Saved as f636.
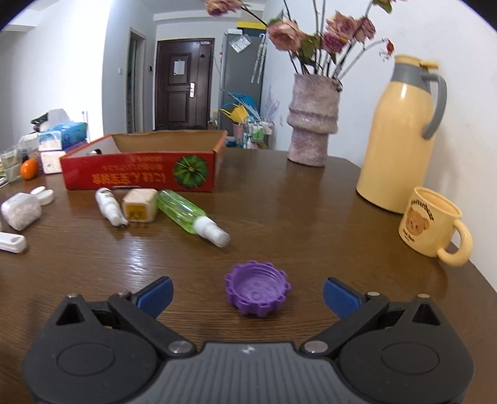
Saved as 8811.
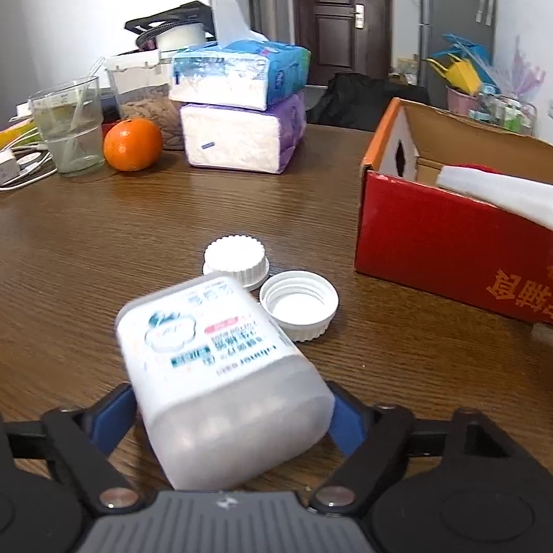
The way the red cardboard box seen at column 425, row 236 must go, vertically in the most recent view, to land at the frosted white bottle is down.
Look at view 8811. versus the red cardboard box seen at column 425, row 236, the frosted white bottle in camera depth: closer
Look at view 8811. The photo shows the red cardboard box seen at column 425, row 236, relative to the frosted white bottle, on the right.
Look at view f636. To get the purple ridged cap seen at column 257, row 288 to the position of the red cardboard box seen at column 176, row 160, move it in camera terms 12.5 cm to the left, 15.8 cm up and 16.2 cm forward.
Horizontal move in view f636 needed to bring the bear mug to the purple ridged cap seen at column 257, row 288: left.
